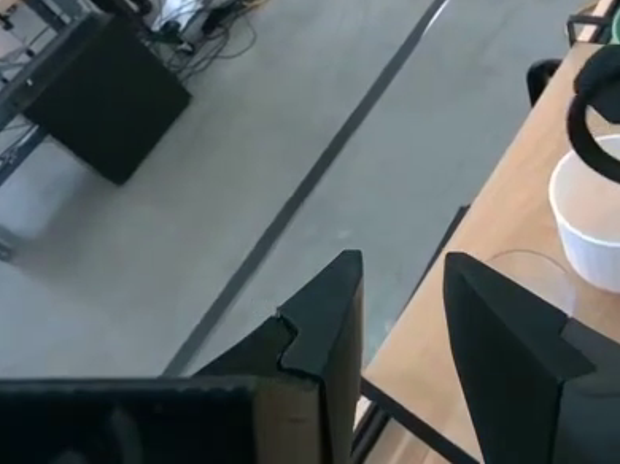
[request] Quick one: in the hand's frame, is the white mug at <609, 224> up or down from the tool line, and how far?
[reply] 9.9 cm down.
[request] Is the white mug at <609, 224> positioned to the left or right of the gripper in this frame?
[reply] Right.
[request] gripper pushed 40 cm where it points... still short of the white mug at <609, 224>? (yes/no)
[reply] No.
